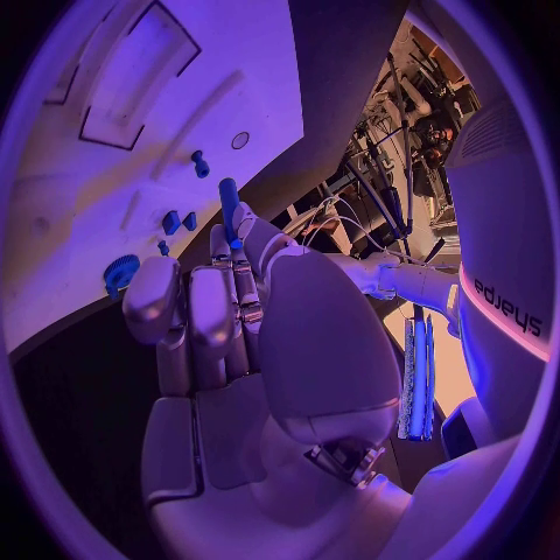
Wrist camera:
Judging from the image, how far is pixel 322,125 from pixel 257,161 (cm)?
13.3 cm
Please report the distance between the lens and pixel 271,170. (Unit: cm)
27.4 cm
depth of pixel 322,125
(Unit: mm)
220 mm
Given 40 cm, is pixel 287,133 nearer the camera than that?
yes
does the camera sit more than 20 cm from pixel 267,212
yes
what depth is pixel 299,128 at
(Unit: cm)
19.8 cm
